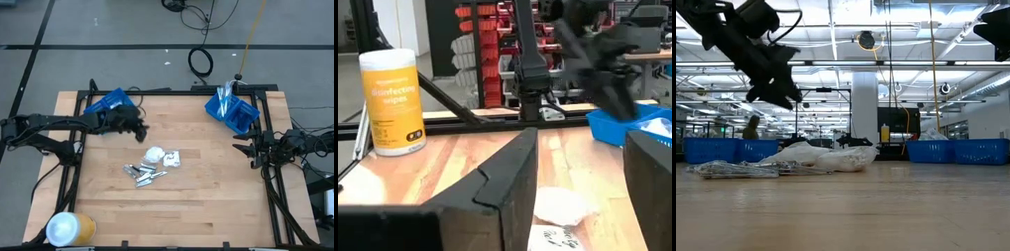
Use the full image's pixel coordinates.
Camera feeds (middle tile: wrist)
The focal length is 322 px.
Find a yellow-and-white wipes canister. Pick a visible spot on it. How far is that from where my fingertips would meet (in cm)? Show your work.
Where the fingertips would meet: pixel (579, 141), depth ≈ 10.9 cm
Yellow-and-white wipes canister: pixel (392, 99), depth ≈ 64.0 cm
Forward = object depth - fingertip depth = 64.0 - 10.9 = 53.1 cm
Right of the fingertips ≈ -32.1 cm
Down from the fingertips ≈ 0.8 cm
Straight-line distance = √(forward² + right² + down²) = √(53.1² + (-32.1)² + 0.8²) = 62.1 cm
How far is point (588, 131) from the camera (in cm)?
76.4
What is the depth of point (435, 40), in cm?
467.9
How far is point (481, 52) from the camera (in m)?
2.733
